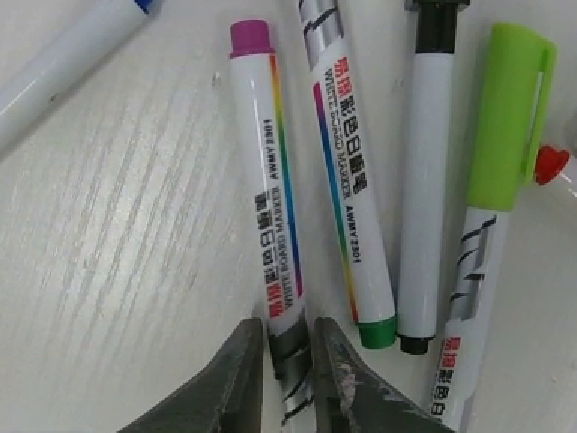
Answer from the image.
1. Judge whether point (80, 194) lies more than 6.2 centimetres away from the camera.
yes
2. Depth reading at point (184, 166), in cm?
14.4 centimetres
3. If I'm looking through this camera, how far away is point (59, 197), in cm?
14.5 centimetres
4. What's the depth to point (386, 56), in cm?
14.0 centimetres
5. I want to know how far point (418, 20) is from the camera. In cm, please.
13.3 centimetres
